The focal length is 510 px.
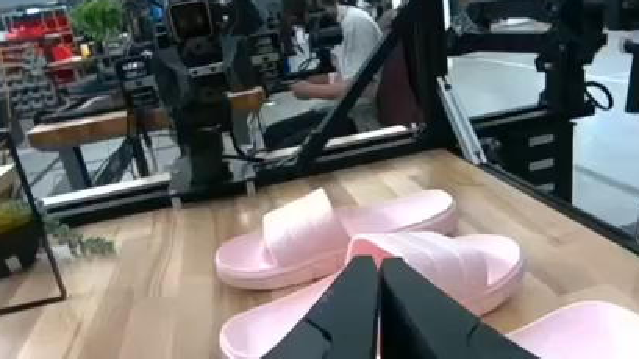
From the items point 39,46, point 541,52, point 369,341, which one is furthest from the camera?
point 39,46

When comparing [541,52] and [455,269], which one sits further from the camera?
[541,52]

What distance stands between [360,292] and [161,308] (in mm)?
438

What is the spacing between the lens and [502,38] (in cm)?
89.2

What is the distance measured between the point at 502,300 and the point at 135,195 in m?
0.585

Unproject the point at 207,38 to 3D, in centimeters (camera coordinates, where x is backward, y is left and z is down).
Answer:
(-63.6, 13.8, -17.4)

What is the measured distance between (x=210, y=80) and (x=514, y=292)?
0.437 m

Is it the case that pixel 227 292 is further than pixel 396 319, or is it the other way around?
pixel 227 292

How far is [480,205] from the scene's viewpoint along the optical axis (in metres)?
0.584

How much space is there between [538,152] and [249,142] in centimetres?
48.1

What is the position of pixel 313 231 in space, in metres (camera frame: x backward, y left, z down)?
(-0.478, 0.005, 0.050)

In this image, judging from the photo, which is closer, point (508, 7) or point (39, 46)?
point (508, 7)

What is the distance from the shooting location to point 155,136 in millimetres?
1864

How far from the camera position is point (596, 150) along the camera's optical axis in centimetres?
329.5

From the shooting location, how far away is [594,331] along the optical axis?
311 millimetres

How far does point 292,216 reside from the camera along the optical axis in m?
0.494

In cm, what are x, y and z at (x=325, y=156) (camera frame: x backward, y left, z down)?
(-80.2, -1.1, -3.5)

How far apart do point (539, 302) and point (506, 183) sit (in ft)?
0.867

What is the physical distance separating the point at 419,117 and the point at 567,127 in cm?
25.2

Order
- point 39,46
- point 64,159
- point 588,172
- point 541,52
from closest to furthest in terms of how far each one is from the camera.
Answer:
point 541,52
point 64,159
point 588,172
point 39,46

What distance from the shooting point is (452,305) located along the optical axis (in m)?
0.079

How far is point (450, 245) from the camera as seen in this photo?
1.304 ft

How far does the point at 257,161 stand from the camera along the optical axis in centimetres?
78.3
